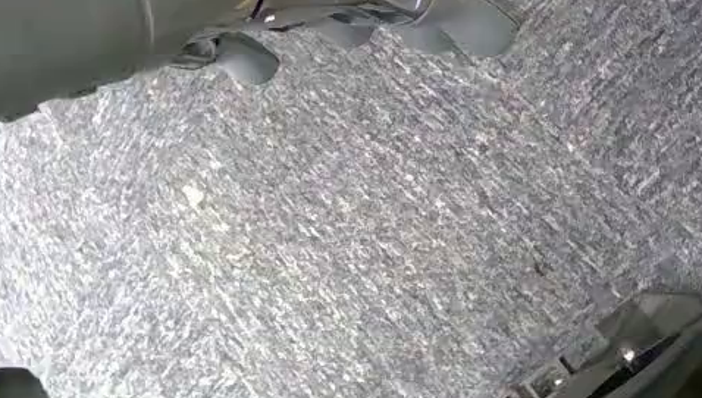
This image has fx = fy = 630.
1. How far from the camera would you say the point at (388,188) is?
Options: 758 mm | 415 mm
415 mm
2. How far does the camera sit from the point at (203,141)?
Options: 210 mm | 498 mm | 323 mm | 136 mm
498 mm
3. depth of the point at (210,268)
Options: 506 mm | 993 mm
506 mm
